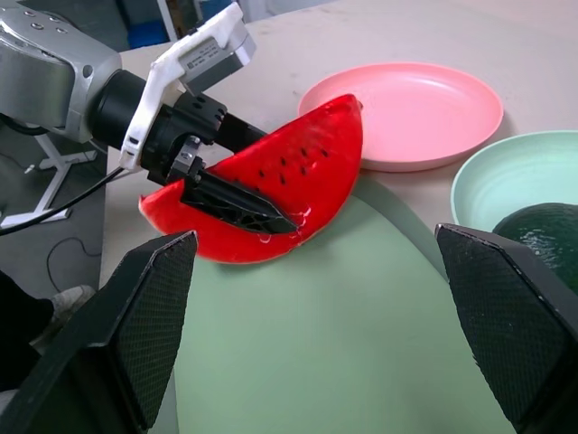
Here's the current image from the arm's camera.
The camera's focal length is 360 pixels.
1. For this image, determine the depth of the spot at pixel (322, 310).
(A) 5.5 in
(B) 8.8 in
(B)
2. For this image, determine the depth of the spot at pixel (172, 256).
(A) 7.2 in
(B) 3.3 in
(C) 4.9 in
(B)
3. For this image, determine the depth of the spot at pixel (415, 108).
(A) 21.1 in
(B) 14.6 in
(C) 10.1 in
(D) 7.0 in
(B)
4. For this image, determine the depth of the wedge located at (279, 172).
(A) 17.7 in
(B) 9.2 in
(B)
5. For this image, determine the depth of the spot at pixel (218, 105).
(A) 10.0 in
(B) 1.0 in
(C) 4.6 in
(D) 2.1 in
(A)
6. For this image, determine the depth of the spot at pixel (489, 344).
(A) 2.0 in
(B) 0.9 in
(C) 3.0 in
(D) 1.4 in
(C)
